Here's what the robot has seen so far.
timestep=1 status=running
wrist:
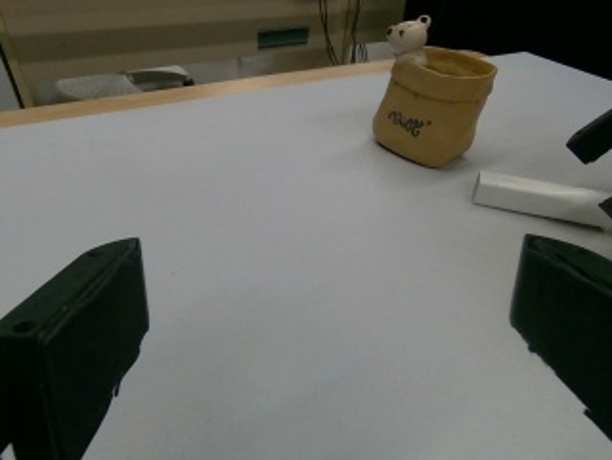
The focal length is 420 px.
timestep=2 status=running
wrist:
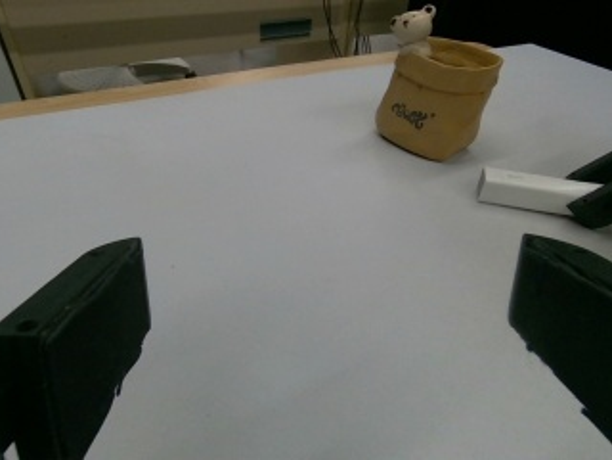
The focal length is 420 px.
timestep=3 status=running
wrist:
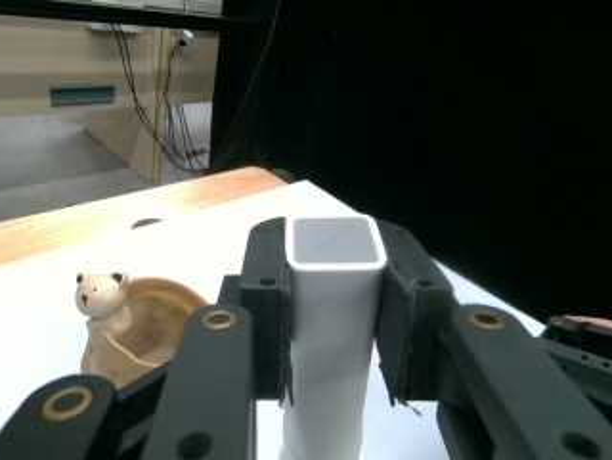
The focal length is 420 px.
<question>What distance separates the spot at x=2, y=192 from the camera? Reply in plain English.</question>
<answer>From the viewpoint of this photo, the spot at x=2, y=192 is 1.380 metres away.</answer>
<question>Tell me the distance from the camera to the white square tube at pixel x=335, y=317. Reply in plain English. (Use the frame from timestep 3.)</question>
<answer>The white square tube at pixel x=335, y=317 appears at a camera distance of 0.092 metres.</answer>
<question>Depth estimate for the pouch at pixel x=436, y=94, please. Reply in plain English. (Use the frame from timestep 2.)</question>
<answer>The depth at the pouch at pixel x=436, y=94 is 0.313 metres.</answer>
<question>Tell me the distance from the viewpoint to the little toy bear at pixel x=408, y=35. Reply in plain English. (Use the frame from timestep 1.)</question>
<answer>In camera coordinates, the little toy bear at pixel x=408, y=35 has a depth of 0.312 metres.</answer>
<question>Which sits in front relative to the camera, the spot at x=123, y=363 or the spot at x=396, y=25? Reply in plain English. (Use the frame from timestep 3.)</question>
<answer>Of the spot at x=123, y=363 and the spot at x=396, y=25, the shallower in depth is the spot at x=123, y=363.</answer>
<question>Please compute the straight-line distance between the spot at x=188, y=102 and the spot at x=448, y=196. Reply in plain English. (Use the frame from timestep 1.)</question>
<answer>Between the spot at x=188, y=102 and the spot at x=448, y=196, the distance is 0.275 metres.</answer>
